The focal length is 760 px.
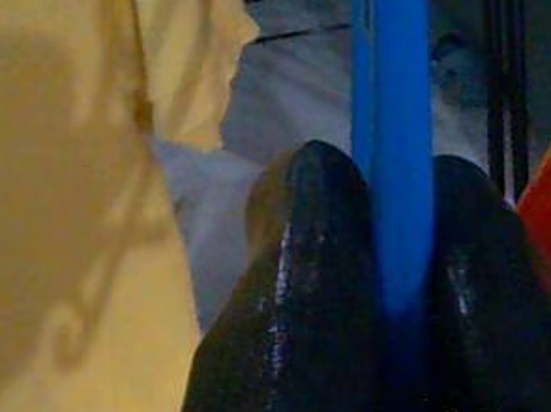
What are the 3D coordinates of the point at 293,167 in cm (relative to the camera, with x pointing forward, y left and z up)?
(8.3, -0.2, 0.4)

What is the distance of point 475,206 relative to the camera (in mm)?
73

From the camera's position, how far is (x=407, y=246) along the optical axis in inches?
2.80

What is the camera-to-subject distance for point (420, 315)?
7.0 centimetres

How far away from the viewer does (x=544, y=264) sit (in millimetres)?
71

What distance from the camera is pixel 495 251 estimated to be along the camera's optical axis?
6.9cm

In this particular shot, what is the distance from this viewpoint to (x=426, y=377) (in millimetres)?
70

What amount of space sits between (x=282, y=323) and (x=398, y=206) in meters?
0.017

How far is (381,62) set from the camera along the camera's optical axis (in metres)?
0.076

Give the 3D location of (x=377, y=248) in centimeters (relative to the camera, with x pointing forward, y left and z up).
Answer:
(7.2, -1.0, -0.4)

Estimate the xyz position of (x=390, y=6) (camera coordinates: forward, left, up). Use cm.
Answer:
(7.6, -1.2, 2.0)

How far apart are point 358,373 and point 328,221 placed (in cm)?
1.6

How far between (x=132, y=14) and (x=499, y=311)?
31.9 cm

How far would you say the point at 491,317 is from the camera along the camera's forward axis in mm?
64

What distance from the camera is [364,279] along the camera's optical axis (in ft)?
0.227
